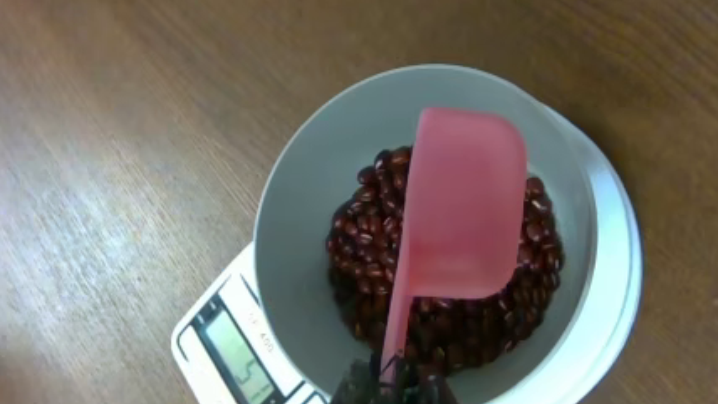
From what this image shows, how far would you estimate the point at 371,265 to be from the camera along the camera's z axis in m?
0.217

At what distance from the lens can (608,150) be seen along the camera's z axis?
242 millimetres

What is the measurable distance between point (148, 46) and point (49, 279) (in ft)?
0.549

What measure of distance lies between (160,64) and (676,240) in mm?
327

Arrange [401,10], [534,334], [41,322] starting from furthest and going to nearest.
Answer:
[41,322] → [401,10] → [534,334]

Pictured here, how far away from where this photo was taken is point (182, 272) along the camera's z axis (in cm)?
32.6

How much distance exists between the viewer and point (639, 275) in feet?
0.679

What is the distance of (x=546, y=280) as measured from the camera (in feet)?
0.648

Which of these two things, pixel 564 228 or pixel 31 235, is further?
pixel 31 235

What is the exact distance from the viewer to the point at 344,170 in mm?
224

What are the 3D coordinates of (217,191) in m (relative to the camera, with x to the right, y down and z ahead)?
(-0.083, -0.006, 0.329)

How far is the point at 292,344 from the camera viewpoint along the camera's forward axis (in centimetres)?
19.3

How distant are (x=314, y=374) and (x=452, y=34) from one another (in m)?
0.192

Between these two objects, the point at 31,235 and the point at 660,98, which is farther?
the point at 31,235

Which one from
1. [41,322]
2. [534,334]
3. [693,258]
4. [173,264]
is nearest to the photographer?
[534,334]

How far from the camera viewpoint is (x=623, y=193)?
20.9cm

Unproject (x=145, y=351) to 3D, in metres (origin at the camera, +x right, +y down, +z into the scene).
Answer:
(-0.122, 0.086, 0.324)

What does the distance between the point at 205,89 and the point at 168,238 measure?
9.6 centimetres

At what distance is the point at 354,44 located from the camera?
0.313 m

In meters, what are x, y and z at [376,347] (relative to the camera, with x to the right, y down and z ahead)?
(0.007, 0.056, 0.209)

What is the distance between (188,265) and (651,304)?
0.245m

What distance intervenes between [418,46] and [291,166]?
0.414ft

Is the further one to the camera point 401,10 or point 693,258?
point 401,10
